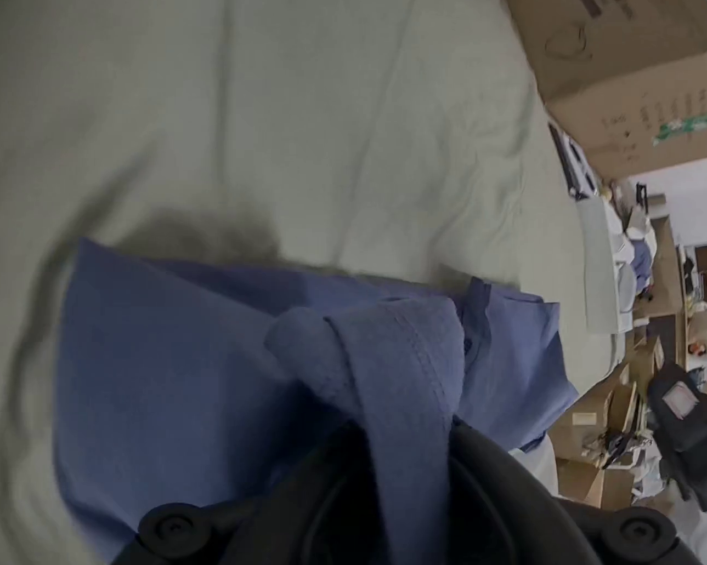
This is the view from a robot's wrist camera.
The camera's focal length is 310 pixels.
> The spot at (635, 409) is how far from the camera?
0.877 m.
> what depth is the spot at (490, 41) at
0.394 m.
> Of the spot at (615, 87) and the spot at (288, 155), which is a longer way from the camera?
The spot at (615, 87).
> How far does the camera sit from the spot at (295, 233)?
0.179 m.
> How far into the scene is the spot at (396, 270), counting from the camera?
0.218 m.
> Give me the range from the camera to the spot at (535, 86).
0.485 m.
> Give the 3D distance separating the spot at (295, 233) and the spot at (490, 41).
0.513 m.
